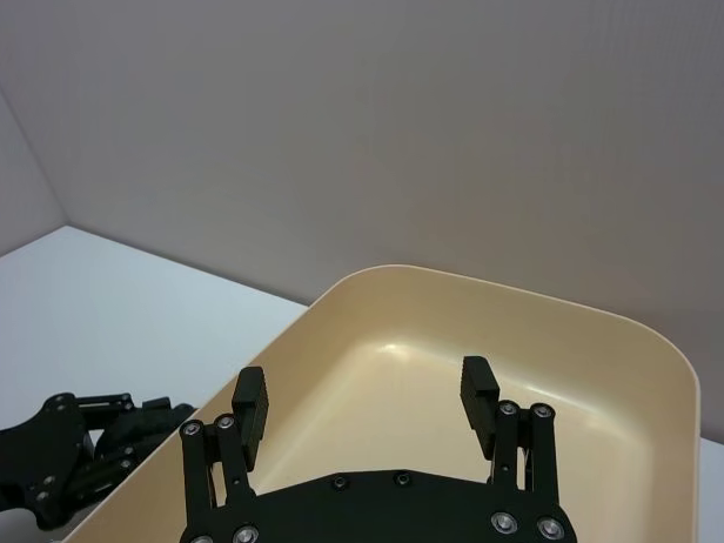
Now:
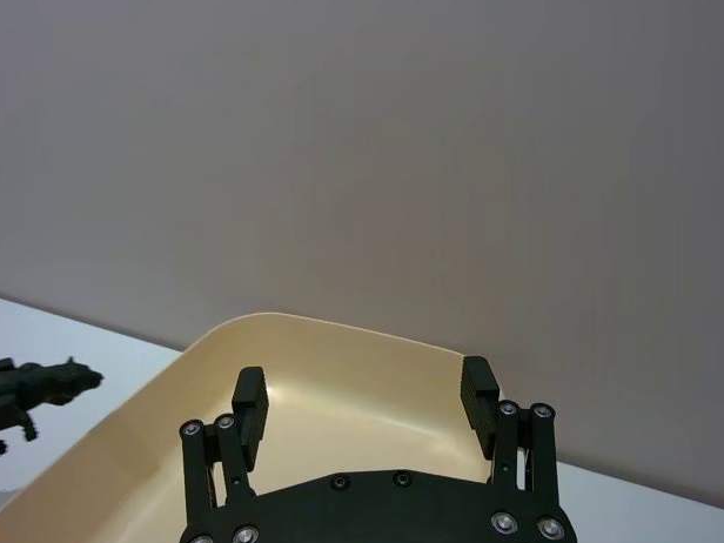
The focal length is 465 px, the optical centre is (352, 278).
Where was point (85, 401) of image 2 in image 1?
[205, 352]
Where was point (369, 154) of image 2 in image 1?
[538, 76]
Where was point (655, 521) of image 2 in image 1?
out of view
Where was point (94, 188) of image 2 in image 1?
[209, 135]
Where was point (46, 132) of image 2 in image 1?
[162, 77]
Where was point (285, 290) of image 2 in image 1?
[413, 242]
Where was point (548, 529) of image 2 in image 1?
on the gripper
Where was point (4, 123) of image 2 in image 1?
[121, 72]
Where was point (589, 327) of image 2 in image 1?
out of view
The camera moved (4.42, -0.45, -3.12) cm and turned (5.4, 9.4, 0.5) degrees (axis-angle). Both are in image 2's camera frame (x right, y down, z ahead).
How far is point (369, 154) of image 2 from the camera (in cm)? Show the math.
Match in image 1: (538, 76)
Lens distortion: small
With the camera's turn undone = (538, 76) rotated by (-5.4, -9.4, -0.5) degrees = (448, 133)
Disparity in x = 448 - 369 = 79 px
Pixels from centre = 448 - 352 = 96 px
Depth = (focal length * move right - pixels from centre * move ahead) / disparity = (465 * 4.42 - 96 * (-3.12)) / 79 = (2055.3 - (-299.52)) / 79 = 2354.82 / 79 = 29.8 cm
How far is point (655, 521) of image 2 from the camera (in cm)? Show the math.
Match in image 1: out of view, so can't triangulate
Estimated depth ~ 30.2 cm
